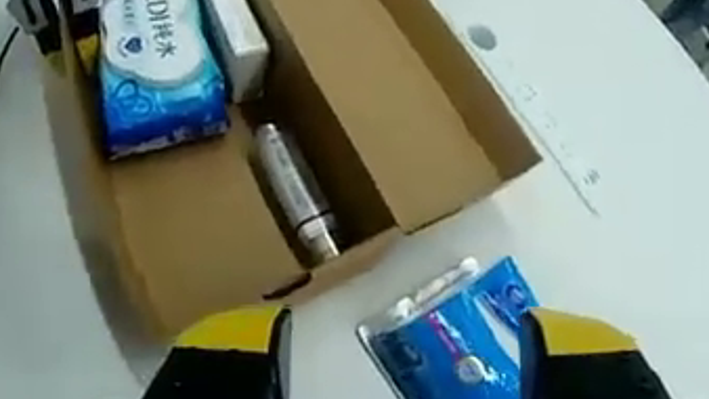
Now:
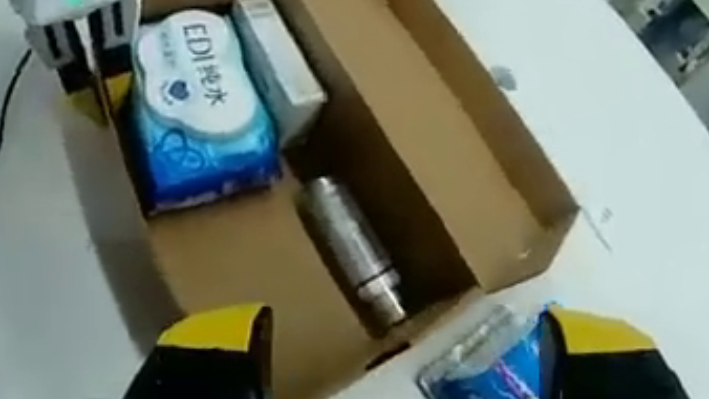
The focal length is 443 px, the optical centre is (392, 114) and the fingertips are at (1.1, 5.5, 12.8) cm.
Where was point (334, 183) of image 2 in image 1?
[278, 131]
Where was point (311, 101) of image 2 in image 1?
[253, 52]
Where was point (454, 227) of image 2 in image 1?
[373, 167]
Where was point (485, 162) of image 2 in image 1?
[441, 113]
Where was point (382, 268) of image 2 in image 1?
[321, 210]
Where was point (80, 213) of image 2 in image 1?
[55, 163]
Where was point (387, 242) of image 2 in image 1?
[324, 186]
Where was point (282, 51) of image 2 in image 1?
[232, 9]
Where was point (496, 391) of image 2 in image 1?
[429, 345]
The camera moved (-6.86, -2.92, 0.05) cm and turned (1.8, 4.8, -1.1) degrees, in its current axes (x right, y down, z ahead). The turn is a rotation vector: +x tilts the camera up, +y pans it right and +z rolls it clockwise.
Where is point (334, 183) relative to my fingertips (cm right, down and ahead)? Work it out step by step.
Same point in image 1: (278, 131)
Lens distortion: small
Corrected for the turn = (278, 131) rotated by (-1.8, -4.8, 1.1) degrees = (237, 143)
Shift in x = 237 - 334 = -97 px
Pixels from centre = 237 - 392 = -155 px
Depth = (focal length * move right - pixels from centre * move ahead) / shift = (443 * (-6.86) - (-155) * 0.05) / (-97) = (-3038.98 - (-7.75)) / (-97) = -3031.23 / (-97) = 31.2 cm
Right of the camera = (x - centre x) * depth / focal length = (334 - 392) * 31.2 / 443 = -4.1 cm
Down from the camera = (y - centre y) * depth / focal length = (183 - 114) * 31.2 / 443 = 4.9 cm
Offset = (right, down, depth) - fingertips = (-4.1, 4.9, 31.2) - (1.1, 5.5, 12.8) = (-5.2, -0.6, 18.4) cm
Between the fingers? no
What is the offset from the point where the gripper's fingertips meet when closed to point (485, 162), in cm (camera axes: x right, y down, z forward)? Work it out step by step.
Same point in image 1: (441, 113)
Lens distortion: small
Corrected for the turn = (441, 113) rotated by (-1.8, -4.8, 1.1) degrees = (404, 127)
Shift in x = 404 - 485 = -81 px
Pixels from centre = 404 - 392 = 12 px
Depth = (focal length * move right - pixels from centre * move ahead) / shift = (443 * (-6.86) - 12 * 0.05) / (-81) = (-3038.98 - 0.6) / (-81) = -3039.58 / (-81) = 37.5 cm
Right of the camera = (x - centre x) * depth / focal length = (485 - 392) * 37.5 / 443 = 7.9 cm
Down from the camera = (y - centre y) * depth / focal length = (162 - 114) * 37.5 / 443 = 4.1 cm
Offset = (right, down, depth) - fingertips = (7.9, 4.1, 37.5) - (1.1, 5.5, 12.8) = (6.8, -1.4, 24.7) cm
Between the fingers? no
